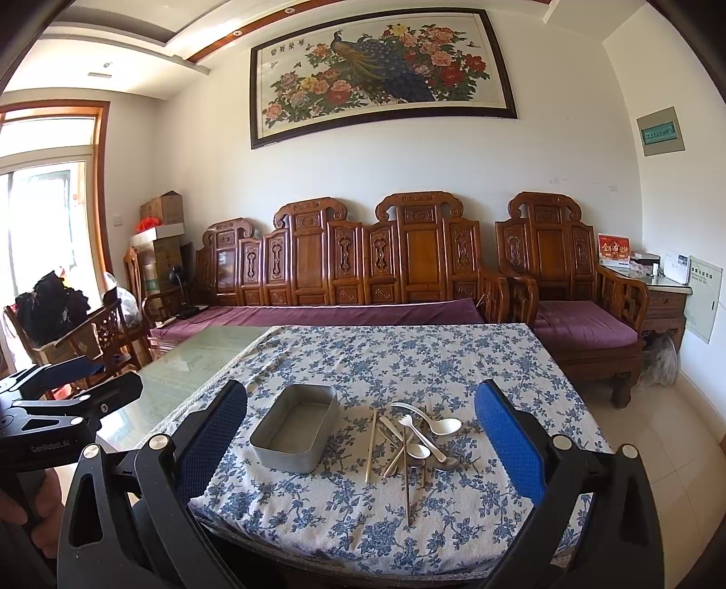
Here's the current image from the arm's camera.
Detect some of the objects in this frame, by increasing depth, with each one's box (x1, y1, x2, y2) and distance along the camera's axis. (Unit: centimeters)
- blue floral tablecloth: [153, 324, 609, 575]; 29.4 cm
- metal spoon: [431, 457, 461, 472]; 40.1 cm
- metal spoon: [379, 415, 431, 459]; 44.4 cm
- white spoon: [391, 402, 462, 435]; 48.9 cm
- gray rectangular container: [250, 384, 339, 474]; 51.2 cm
- carved wooden armchair: [495, 192, 649, 408]; 105.1 cm
- carved wooden sofa: [195, 192, 509, 323]; 158.4 cm
- cardboard box: [129, 223, 185, 248]; 167.6 cm
- cardboard box: [135, 237, 182, 294]; 171.1 cm
- cardboard box: [140, 191, 184, 225]; 183.7 cm

